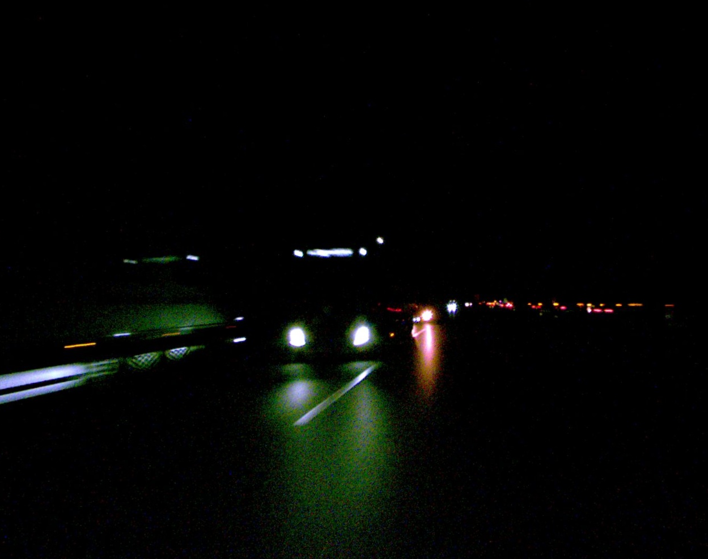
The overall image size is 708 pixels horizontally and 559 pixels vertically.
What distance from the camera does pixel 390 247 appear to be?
64.1 ft

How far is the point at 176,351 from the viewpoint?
1253cm

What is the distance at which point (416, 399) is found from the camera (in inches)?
350

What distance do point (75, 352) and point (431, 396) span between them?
6.01 metres

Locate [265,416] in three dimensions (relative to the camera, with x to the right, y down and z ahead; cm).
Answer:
(-128, 212, 838)

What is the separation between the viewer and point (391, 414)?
25.6ft

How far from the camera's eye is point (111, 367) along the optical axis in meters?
10.5

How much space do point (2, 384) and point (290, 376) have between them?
542 centimetres

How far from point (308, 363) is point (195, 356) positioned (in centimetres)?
344

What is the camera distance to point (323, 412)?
27.5ft

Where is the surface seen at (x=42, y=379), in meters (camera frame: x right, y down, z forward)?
(-4.54, 1.51, 8.90)

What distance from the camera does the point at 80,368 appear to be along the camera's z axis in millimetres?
9676

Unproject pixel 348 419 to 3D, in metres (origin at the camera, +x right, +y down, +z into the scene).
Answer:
(0.00, 2.05, 7.69)

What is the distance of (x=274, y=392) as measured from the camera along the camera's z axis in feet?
35.5

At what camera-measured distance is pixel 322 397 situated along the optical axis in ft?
32.3
